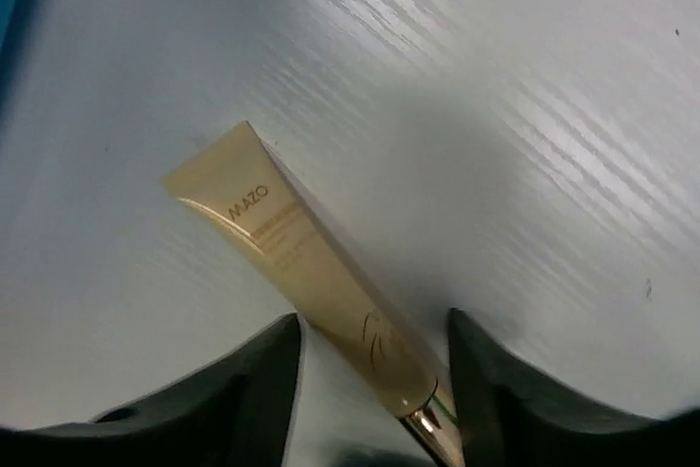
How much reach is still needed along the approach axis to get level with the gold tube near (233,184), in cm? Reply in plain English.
The fingertips would draw even with the gold tube near (233,184) after a forward move of 2.4 centimetres.
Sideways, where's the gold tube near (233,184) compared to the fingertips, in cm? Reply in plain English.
The sideways correction needed to align the end effector with the gold tube near (233,184) is 4.0 centimetres left.
